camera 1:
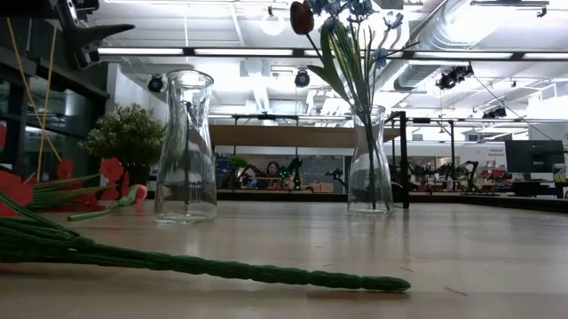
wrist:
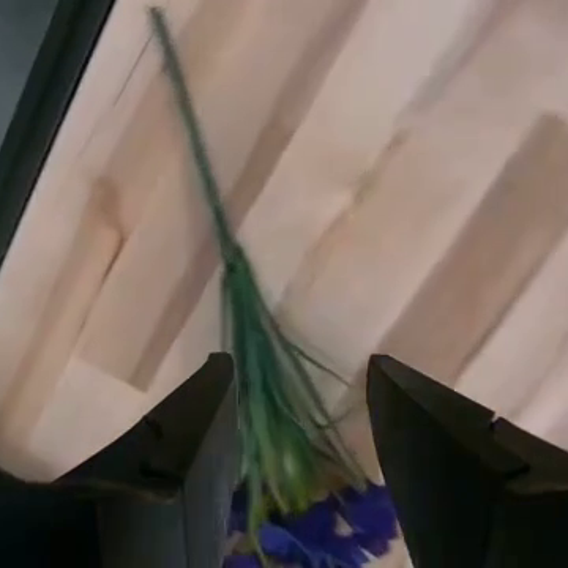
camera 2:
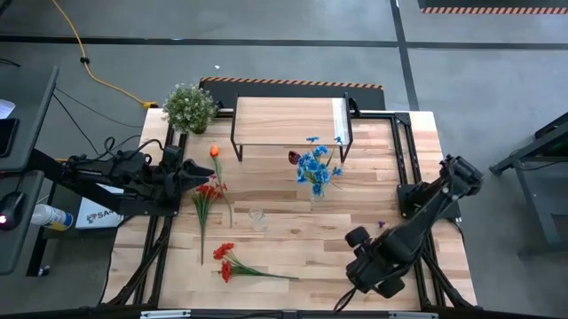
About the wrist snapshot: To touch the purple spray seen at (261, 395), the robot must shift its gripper one centimetre left, eight centimetres down and eleven centimetres forward.
